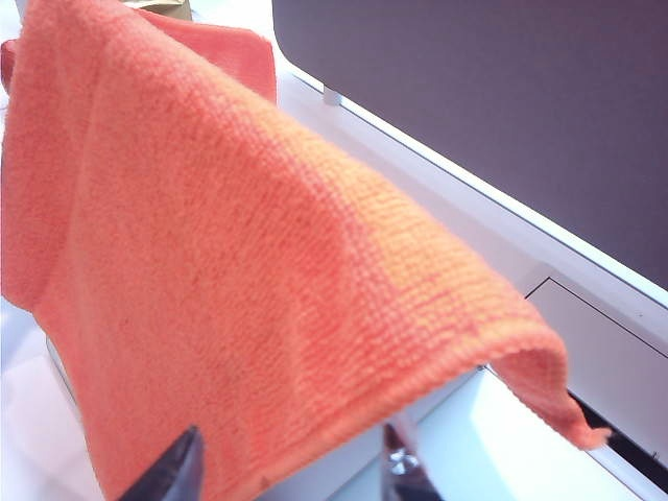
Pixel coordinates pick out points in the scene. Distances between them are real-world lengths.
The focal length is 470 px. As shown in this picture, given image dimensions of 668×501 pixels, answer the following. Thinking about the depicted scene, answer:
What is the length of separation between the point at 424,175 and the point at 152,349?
13.62 inches

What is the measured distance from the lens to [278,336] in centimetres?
12.5

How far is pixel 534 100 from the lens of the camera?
0.359 metres

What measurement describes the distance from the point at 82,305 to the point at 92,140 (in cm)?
8.8

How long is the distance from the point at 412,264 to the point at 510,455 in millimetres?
243

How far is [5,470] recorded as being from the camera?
0.868 ft

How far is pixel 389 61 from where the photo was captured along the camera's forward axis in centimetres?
45.0

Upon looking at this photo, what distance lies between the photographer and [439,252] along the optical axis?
0.307ft

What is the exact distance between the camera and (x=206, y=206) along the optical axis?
0.448 ft

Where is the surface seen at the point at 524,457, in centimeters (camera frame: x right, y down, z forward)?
(11.0, 12.5, 28.5)

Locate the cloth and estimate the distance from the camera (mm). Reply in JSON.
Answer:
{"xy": [209, 261], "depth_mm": 142}

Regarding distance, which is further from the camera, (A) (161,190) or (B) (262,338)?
(A) (161,190)

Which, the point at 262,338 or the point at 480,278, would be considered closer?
the point at 480,278

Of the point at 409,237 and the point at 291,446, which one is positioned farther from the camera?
the point at 291,446

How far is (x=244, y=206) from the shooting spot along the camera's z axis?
0.124 metres

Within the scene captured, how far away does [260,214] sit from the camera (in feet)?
0.393

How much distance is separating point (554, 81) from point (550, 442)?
24.3 cm

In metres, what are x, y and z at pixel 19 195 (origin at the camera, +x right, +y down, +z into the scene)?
(-0.155, -0.026, 0.230)
